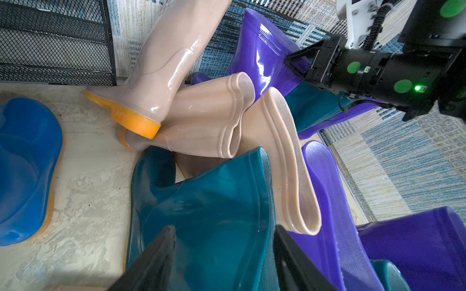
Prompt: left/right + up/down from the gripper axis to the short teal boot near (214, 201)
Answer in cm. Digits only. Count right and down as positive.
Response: [-1.4, 7.3]

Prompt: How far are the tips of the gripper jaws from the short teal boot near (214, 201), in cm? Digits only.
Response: 12.0

